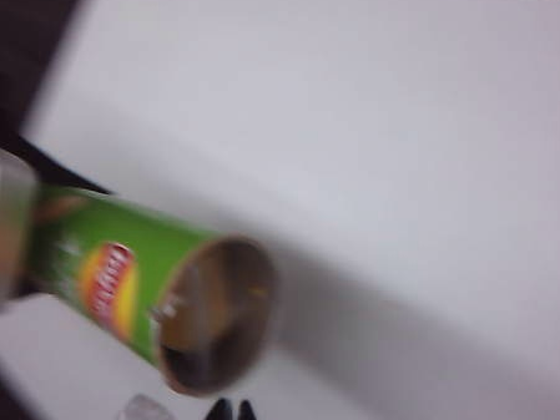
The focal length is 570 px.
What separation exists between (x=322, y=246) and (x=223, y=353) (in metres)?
0.13

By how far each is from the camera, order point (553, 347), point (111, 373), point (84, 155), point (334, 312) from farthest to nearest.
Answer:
point (84, 155)
point (111, 373)
point (334, 312)
point (553, 347)

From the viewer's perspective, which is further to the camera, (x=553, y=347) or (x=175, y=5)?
(x=175, y=5)

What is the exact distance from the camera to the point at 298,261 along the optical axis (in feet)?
1.27

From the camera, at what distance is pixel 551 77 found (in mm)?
329

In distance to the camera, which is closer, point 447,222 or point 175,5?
point 447,222

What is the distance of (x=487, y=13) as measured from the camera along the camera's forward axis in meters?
0.36

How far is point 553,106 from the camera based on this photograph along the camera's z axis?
1.067ft

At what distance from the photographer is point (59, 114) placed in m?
0.57

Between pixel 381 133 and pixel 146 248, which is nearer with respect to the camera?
pixel 146 248

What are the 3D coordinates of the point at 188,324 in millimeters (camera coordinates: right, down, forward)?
(-41, 51, 258)

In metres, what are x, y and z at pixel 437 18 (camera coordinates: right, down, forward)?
(0.105, -0.129, 0.376)

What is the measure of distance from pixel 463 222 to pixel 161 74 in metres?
0.30

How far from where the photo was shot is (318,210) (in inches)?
15.36

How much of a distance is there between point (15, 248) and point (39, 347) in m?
0.29

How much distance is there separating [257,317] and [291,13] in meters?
0.27

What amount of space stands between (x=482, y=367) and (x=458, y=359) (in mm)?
13

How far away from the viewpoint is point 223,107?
0.46 meters

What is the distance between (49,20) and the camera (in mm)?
1846

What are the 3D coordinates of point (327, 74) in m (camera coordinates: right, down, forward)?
(0.035, -0.100, 0.412)

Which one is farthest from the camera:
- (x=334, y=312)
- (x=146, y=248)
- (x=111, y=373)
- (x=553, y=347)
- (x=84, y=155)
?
(x=84, y=155)

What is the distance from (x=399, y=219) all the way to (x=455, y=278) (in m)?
0.05

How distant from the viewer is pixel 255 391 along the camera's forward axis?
15.09 inches
